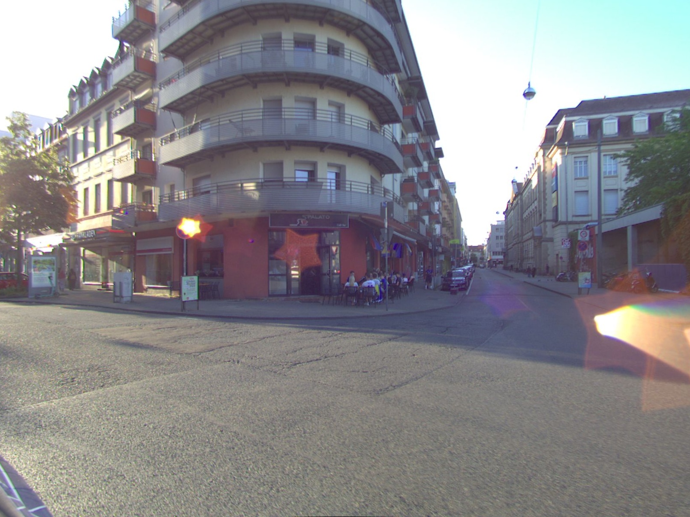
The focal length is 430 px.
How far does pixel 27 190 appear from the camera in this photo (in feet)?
87.1

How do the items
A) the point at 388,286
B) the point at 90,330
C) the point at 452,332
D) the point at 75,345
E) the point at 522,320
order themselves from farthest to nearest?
the point at 388,286
the point at 522,320
the point at 90,330
the point at 452,332
the point at 75,345

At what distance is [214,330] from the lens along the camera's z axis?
11.1 meters

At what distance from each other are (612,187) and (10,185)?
62722mm

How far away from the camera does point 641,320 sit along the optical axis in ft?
44.6

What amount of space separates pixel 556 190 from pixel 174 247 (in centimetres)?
5307

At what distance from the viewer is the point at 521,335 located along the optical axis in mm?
9775

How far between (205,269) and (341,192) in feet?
29.4

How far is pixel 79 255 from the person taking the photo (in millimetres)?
33434

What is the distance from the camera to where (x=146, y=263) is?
25923 millimetres

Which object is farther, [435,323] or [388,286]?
[388,286]

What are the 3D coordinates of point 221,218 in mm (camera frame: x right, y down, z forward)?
(-5585, -1742, 19400)

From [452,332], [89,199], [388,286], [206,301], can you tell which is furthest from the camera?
[89,199]

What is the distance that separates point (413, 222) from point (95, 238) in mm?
21744

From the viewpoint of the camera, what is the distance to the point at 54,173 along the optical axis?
2732 cm

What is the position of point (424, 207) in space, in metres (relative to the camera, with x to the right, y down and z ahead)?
(7.64, -4.80, 41.19)

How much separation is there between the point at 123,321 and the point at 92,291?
2078 cm

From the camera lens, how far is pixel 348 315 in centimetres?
1458

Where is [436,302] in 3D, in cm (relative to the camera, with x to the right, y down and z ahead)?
(463, 215, 2185)

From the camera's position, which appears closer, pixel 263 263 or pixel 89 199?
pixel 263 263

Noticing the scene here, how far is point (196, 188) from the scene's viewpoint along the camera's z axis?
19332 millimetres

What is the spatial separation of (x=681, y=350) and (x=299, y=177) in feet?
49.9

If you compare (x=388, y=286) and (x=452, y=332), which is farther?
(x=388, y=286)
